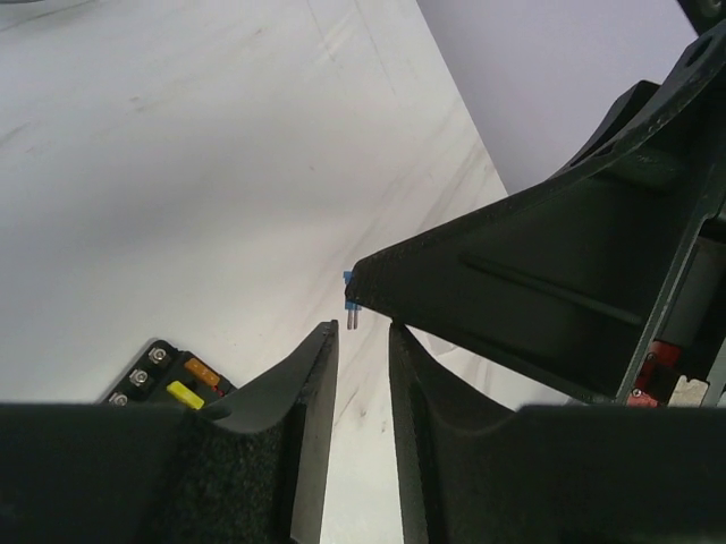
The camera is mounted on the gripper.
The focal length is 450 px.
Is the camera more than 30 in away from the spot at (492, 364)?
no

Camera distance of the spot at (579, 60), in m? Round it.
Its depth is about 0.58 m.

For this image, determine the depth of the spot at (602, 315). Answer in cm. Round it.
Its depth is about 12 cm.

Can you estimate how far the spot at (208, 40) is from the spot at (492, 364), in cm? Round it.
~40 cm

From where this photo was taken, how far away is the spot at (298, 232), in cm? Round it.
The spot at (298, 232) sits about 35 cm away.

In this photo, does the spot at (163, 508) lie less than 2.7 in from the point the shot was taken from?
yes

